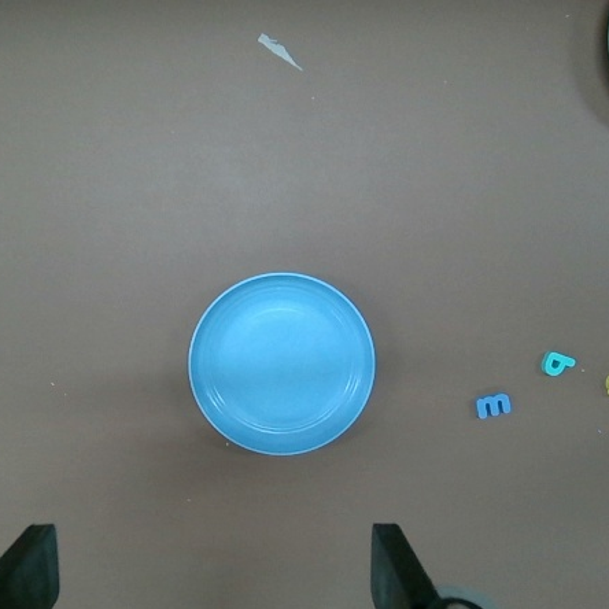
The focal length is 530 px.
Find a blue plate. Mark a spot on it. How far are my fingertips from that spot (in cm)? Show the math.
Where the fingertips would meet: at (216, 536), depth: about 16.4 cm
Blue plate: at (280, 362), depth: about 58.4 cm
Ahead = object depth - fingertip depth = 58.4 - 16.4 = 42.0 cm
Right of the fingertips: about 4.4 cm
Down from the fingertips: about -3.2 cm
Distance = sqrt(ahead^2 + right^2 + down^2) = sqrt(42.0^2 + 4.4^2 + (-3.2)^2) = 42.4 cm
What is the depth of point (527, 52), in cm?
54.2
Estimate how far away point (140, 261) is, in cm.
57.3
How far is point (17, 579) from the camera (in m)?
0.123
